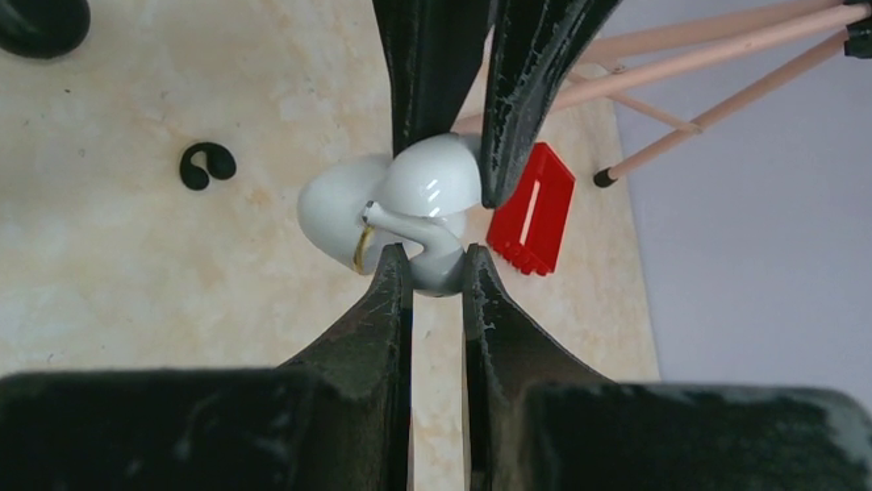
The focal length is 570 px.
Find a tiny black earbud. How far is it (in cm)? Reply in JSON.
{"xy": [220, 161], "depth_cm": 28.4}
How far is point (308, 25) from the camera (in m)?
0.343
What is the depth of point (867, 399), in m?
0.641
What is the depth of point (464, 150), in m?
0.147
